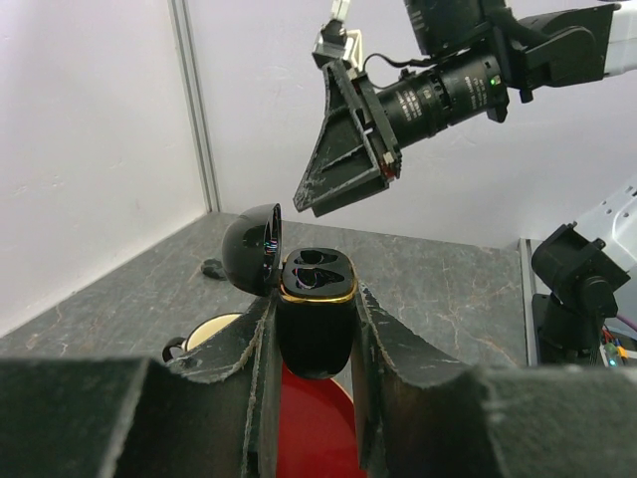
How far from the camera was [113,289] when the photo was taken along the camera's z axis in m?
0.669

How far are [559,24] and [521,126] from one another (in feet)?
1.390

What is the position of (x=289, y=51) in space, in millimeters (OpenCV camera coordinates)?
(-71, -379, 777)

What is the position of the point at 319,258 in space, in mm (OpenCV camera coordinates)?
(-2, 6, 133)

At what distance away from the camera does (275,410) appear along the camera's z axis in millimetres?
103

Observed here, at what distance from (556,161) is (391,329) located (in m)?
0.725

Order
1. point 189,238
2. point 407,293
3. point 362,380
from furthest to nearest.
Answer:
point 189,238 → point 407,293 → point 362,380

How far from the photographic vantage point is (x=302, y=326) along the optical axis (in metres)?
0.109

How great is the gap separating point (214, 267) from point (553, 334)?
522 mm

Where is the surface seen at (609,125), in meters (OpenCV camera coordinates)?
(0.469, -0.188, 0.634)

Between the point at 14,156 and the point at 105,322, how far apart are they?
0.933 ft

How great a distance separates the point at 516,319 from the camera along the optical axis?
1.818ft

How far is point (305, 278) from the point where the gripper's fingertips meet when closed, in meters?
0.031

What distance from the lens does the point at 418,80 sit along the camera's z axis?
1.089 ft

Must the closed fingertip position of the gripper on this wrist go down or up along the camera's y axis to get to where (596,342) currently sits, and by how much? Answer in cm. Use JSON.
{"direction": "down", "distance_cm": 10.2}

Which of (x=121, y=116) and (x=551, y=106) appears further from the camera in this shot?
(x=121, y=116)

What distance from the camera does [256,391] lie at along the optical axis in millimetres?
75

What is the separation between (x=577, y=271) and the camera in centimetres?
41.2

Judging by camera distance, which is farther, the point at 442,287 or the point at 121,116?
the point at 121,116

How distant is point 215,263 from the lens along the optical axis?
0.690 m

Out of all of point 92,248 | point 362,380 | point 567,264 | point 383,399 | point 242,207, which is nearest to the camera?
point 383,399

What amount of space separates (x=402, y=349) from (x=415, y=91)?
11.53 inches

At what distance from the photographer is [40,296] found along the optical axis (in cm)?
64.1

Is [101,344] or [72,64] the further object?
[72,64]

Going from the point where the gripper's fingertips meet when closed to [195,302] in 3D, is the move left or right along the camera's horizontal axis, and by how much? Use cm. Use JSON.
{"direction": "left", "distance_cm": 20.6}

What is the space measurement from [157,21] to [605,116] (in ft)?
2.791

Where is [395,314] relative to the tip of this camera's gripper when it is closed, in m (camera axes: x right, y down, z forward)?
(0.107, 0.090, 0.427)
